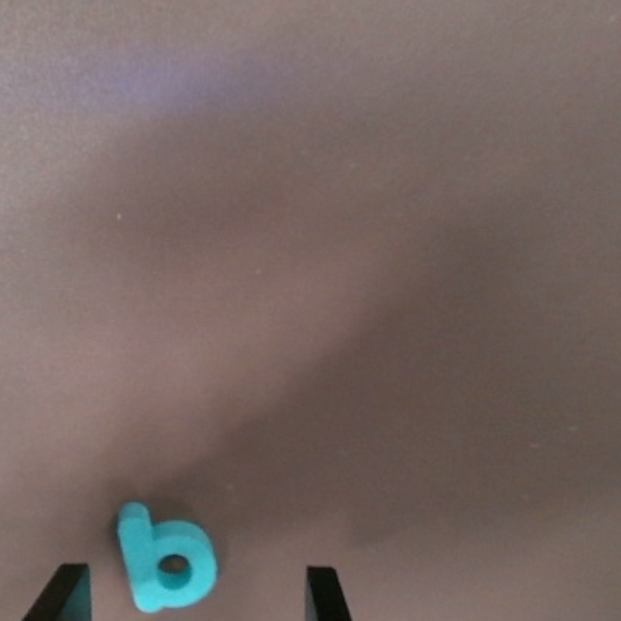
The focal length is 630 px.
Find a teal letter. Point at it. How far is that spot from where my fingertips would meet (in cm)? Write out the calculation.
Where the fingertips would meet: pixel (201, 599), depth: about 16.4 cm
Teal letter: pixel (147, 545), depth: about 17.3 cm
Forward = object depth - fingertip depth = 17.3 - 16.4 = 0.9 cm
Right of the fingertips: about -1.6 cm
Down from the fingertips: about -1.1 cm
Straight-line distance = sqrt(forward^2 + right^2 + down^2) = sqrt(0.9^2 + (-1.6)^2 + (-1.1)^2) = 2.1 cm
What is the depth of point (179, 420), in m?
0.17
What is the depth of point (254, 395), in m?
0.17
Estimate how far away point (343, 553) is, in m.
0.19
